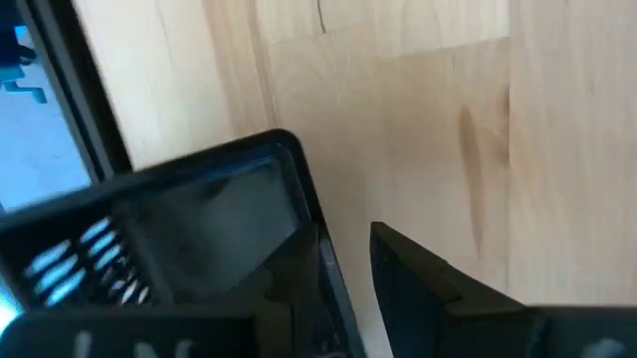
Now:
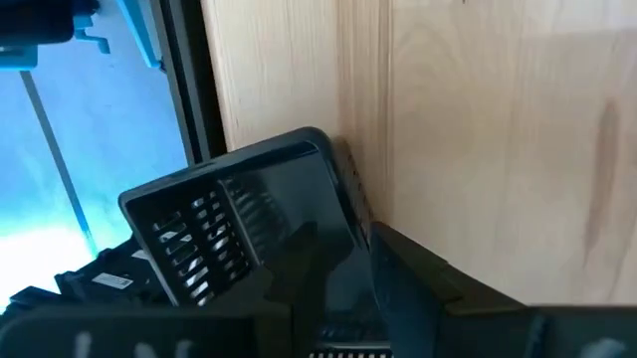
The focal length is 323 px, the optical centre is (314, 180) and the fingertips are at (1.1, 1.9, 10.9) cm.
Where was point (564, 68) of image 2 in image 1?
[419, 82]
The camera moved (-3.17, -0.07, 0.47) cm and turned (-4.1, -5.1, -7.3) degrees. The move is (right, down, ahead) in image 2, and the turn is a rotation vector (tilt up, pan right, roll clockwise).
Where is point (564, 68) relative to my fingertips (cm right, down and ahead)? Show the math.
Same point in image 1: (419, 82)
Lens distortion: small
With the camera's turn undone = (419, 82) rotated by (4.1, 5.1, 7.3) degrees = (469, 69)
Parallax in x = 469 - 564 = -95 px
Pixels from centre = 469 - 314 = 155 px
Depth = (focal length * move right - pixels from centre * move ahead) / parallax = (323 * (-3.17) - 155 * 0.47) / (-95) = (-1023.91 - 72.85) / (-95) = -1096.76 / (-95) = 11.5 cm
Right of the camera = (x - centre x) * depth / focal length = (564 - 314) * 11.5 / 323 = 8.9 cm
Down from the camera = (y - centre y) * depth / focal length = (68 - 180) * 11.5 / 323 = -4.0 cm
Offset = (right, down, depth) - fingertips = (8.9, -4.0, 11.5) - (1.1, 1.9, 10.9) = (7.8, -5.9, 0.6) cm
Between the fingers? no
